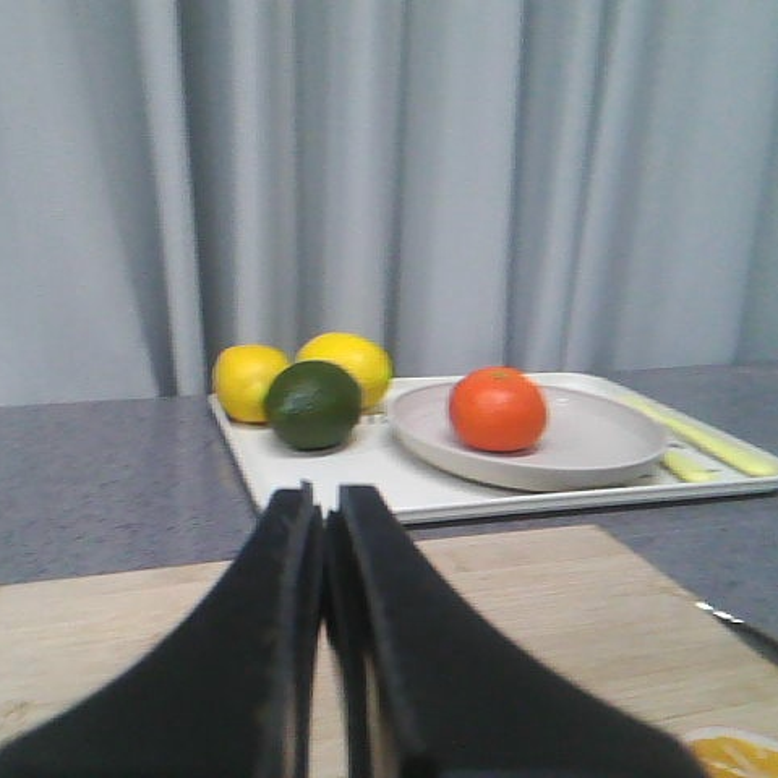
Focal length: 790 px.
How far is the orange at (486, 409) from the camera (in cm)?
55.1
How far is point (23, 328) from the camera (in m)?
0.66
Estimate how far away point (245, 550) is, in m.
0.10
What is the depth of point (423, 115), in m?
0.74
